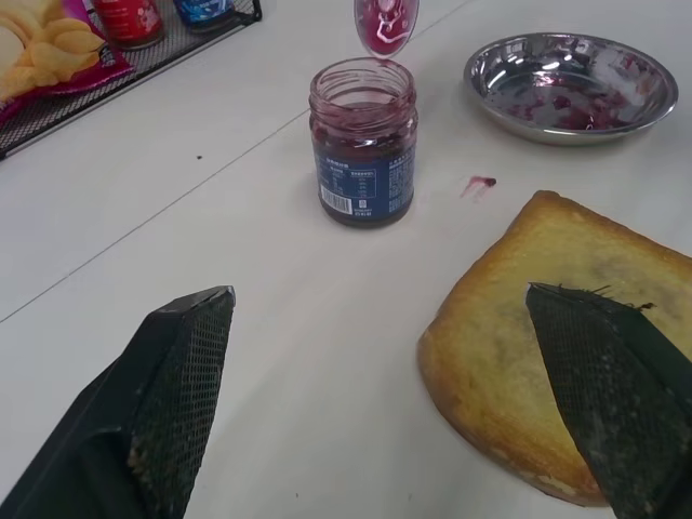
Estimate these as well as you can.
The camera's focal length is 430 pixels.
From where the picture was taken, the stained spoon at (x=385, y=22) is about 8.2 in away.
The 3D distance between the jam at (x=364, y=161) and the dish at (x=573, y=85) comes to 9.0 in.
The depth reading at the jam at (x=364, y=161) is 8.4 in.
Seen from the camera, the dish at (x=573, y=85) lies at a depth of 13.1 in.
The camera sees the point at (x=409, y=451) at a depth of 6.9 in.
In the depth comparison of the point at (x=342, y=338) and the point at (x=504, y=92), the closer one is the point at (x=342, y=338).
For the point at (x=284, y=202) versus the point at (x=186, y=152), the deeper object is the point at (x=186, y=152).
